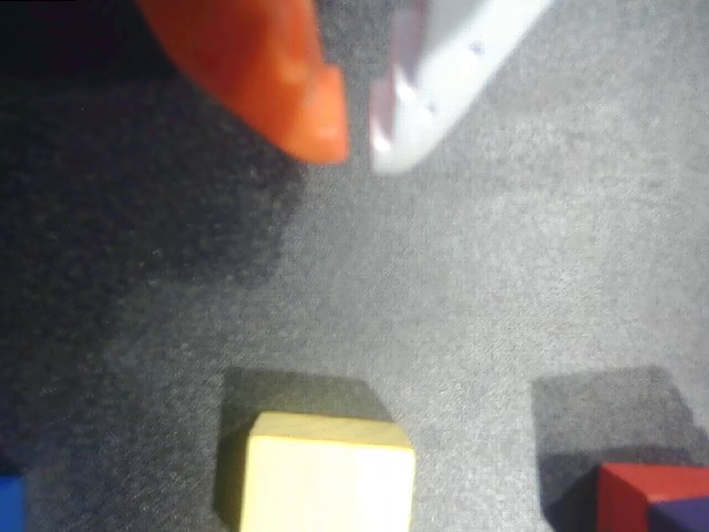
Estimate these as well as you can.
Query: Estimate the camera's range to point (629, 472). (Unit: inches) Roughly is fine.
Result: 5
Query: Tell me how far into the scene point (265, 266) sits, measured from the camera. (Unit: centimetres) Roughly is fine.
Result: 14
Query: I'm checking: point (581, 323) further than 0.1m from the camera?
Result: Yes
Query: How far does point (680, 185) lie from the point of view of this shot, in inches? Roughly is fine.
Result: 6
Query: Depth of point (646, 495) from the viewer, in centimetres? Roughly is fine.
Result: 12
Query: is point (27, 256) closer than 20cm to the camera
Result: Yes
